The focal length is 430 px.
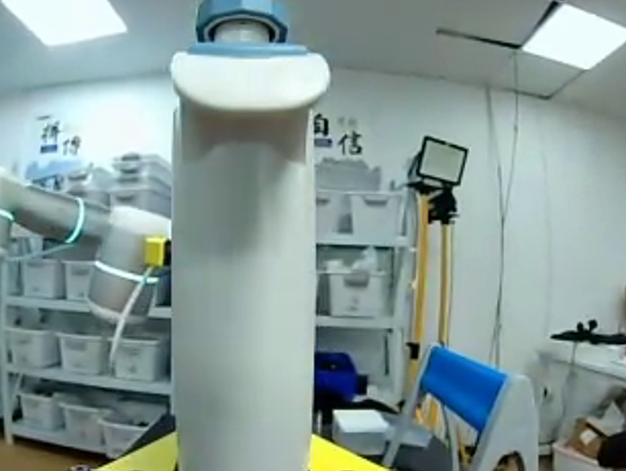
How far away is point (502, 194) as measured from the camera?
286.8cm

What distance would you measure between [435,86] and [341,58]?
0.722 m

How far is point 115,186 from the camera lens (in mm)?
2226

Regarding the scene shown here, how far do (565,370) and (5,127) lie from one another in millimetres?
4694

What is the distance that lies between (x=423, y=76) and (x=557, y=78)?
1058mm

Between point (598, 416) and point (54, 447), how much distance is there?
13.014 ft

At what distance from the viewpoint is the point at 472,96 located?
116.43 inches

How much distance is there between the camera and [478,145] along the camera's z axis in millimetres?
2907

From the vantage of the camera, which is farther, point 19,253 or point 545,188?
point 545,188

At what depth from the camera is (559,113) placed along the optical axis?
301.0 cm

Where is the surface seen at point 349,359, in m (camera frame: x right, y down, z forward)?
(0.226, 0.718, 2.443)

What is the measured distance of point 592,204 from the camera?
2924 millimetres

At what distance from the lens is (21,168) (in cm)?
271.4

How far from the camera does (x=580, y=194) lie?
292.8 cm

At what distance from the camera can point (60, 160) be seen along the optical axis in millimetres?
2742

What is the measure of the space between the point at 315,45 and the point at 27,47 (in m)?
1.949

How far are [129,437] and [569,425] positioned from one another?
2.973 metres

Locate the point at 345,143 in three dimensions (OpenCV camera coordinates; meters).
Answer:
(0.227, -0.615, 2.848)

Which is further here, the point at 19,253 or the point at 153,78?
the point at 153,78

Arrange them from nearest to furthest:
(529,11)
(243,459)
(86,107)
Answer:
(243,459)
(529,11)
(86,107)

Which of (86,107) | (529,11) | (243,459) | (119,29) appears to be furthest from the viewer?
(86,107)

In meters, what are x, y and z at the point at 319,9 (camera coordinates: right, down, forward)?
(0.077, -1.293, 2.224)

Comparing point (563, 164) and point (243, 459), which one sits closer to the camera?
point (243, 459)
